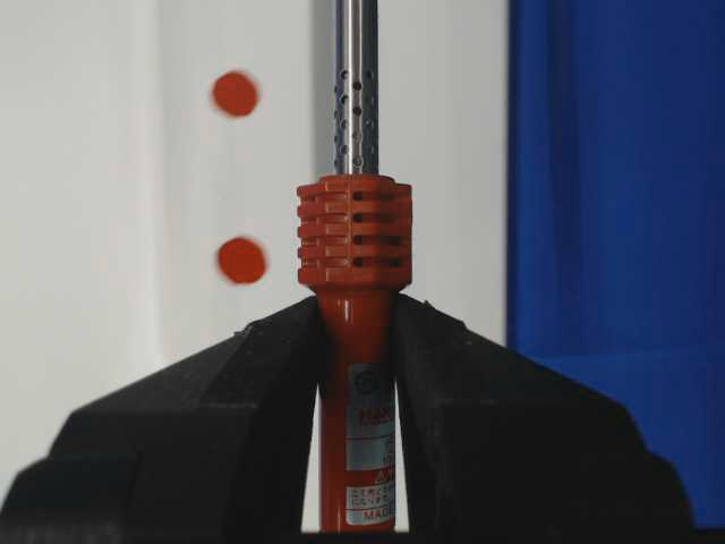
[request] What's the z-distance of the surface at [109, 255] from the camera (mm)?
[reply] about 302 mm
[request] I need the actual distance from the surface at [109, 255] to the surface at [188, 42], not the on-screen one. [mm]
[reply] about 92 mm
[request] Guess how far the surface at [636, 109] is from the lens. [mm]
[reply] about 319 mm
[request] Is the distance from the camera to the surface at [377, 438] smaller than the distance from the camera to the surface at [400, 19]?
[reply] yes
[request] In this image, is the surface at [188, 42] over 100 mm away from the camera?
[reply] yes
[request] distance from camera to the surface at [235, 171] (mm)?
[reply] about 303 mm
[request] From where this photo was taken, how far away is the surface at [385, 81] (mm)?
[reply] about 308 mm
